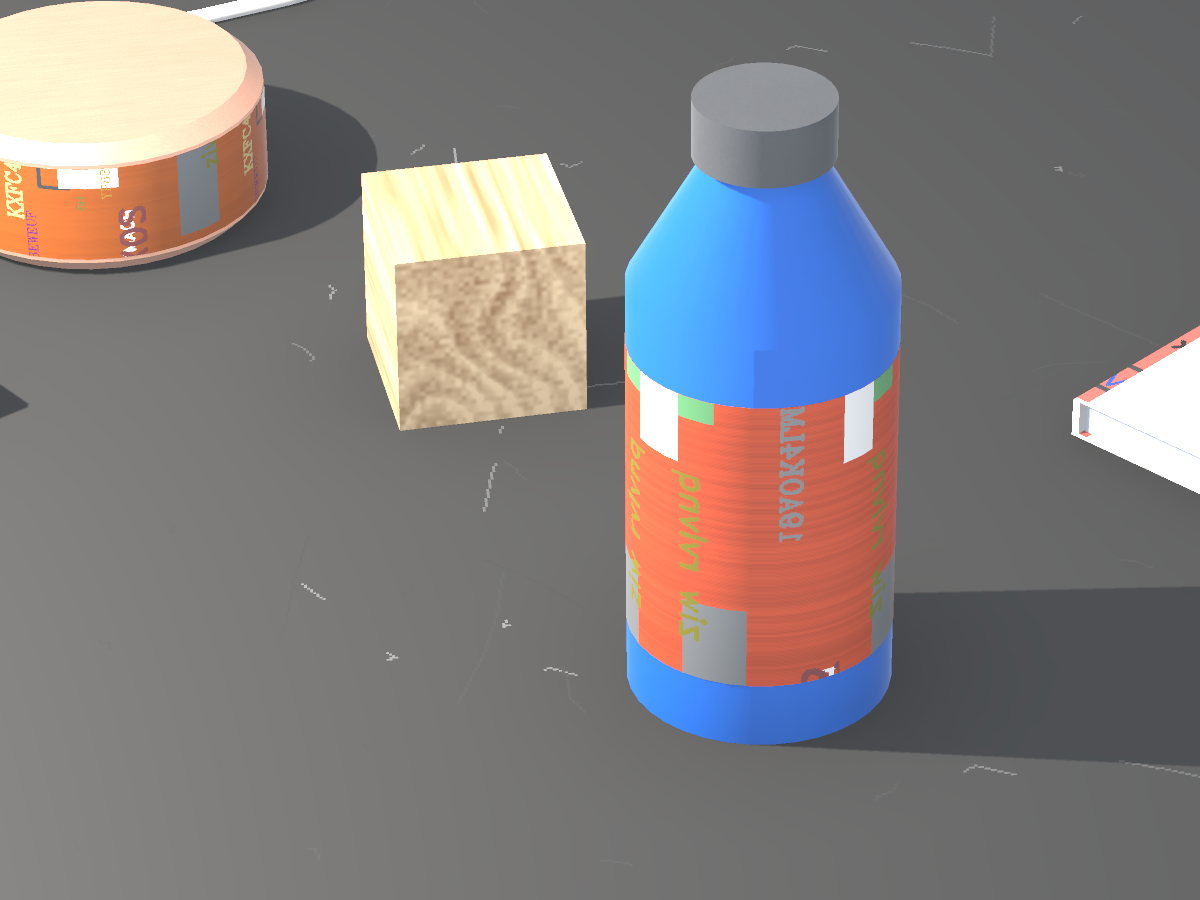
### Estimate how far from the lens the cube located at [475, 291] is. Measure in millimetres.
roughly 1191 mm

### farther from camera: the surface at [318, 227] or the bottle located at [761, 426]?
the surface at [318, 227]

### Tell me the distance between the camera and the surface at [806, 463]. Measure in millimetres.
roughly 1061 mm

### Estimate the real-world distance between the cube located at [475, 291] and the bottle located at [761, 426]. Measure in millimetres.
roughly 153 mm

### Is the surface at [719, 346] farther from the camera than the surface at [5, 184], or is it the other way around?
the surface at [5, 184]

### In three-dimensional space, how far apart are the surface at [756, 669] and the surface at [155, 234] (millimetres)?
roughly 250 mm

